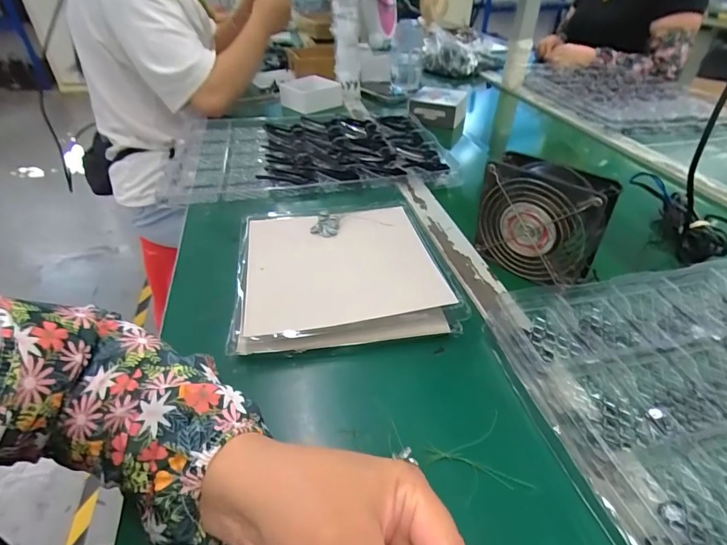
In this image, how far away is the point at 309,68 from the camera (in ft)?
4.026

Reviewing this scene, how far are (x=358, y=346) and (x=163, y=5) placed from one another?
871 millimetres

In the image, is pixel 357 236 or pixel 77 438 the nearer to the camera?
pixel 77 438

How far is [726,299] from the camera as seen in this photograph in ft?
1.352

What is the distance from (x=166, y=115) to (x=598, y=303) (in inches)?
36.91

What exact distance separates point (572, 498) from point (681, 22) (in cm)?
160.4

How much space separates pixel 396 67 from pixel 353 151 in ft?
2.635

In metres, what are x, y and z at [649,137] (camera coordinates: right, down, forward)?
(0.583, -0.276, 0.816)

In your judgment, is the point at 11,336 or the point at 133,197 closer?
the point at 11,336

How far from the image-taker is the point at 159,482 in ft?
0.623

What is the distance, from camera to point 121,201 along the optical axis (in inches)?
40.37

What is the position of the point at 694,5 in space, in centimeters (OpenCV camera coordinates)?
(101.7, -82.1, 123.0)

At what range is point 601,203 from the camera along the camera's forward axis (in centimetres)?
35.6

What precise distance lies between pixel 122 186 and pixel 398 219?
2.780 feet

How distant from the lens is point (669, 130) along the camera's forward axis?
33.38 inches

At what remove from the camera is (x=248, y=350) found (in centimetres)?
33.0

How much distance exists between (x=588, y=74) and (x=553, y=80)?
0.464 ft

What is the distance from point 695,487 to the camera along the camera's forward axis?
24.6cm

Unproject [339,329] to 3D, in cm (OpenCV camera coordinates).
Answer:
(-2.0, 4.8, 33.7)

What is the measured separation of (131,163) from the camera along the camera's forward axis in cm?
97.4

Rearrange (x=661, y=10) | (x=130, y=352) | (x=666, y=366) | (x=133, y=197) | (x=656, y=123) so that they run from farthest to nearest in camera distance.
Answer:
(x=661, y=10) → (x=133, y=197) → (x=656, y=123) → (x=666, y=366) → (x=130, y=352)

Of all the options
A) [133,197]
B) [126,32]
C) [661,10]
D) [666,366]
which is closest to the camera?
[666,366]
